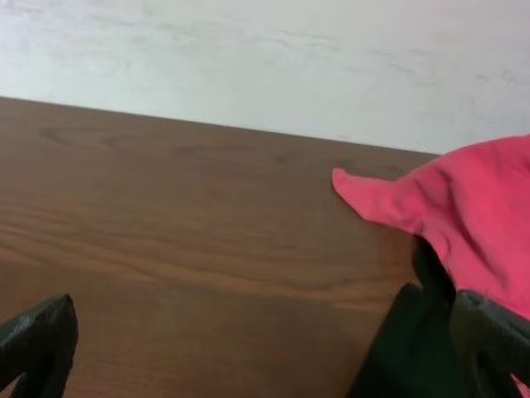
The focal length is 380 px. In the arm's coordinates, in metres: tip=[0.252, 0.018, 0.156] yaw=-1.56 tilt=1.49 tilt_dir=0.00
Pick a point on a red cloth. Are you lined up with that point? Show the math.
Red cloth: at (520, 205)
Spot straight below the gripper: below the picture
Offset right in the picture ≈ 0.218 m
Offset up in the picture ≈ 0.196 m
Picture right, in the arm's axes = (cos(yaw), sin(yaw)) = (cos(-1.56), sin(-1.56)) = (0.011, -1.000)
Picture up, in the arm's axes = (-sin(yaw), cos(yaw)) = (1.000, 0.011)
Move = offset right * picture right + offset up * picture up = 0.218 * (0.011, -1.000) + 0.196 * (1.000, 0.011) = (0.198, -0.216) m
New position = tip + move = (0.252, 0.018) + (0.198, -0.216) = (0.450, -0.198) m
Distance to move = sqrt(0.198^2 + (-0.216)^2) = 0.293 m
Lined up (within 0.02 m)? 0.293 >= 0.02, so no
